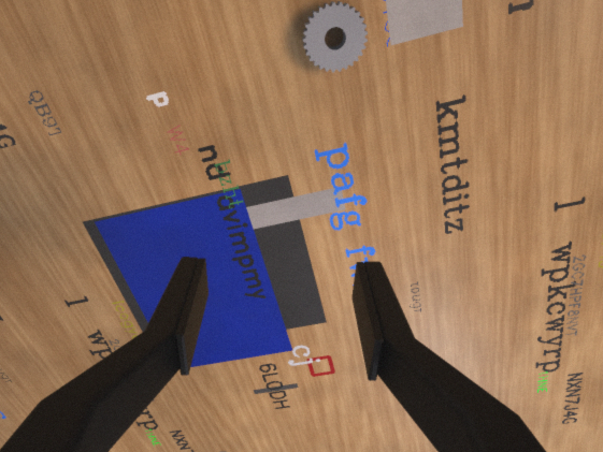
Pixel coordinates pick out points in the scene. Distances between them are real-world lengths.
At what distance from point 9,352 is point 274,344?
17.0 cm

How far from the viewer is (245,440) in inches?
12.39

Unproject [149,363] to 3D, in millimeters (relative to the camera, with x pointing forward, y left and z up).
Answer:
(79, 28, -25)

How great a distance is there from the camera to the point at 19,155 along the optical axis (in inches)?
8.01

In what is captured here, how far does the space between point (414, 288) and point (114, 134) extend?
176 millimetres

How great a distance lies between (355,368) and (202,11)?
0.717ft

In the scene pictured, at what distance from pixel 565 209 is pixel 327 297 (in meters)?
0.129

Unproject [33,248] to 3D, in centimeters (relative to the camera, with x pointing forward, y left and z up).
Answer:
(22.9, 14.6, -1.2)

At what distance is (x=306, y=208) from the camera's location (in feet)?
0.728

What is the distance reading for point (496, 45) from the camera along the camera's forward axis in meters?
0.187

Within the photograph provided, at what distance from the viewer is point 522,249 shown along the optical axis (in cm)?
23.7

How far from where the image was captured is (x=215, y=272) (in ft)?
0.787

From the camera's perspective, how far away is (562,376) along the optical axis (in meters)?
0.286

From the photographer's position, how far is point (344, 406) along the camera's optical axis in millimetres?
297
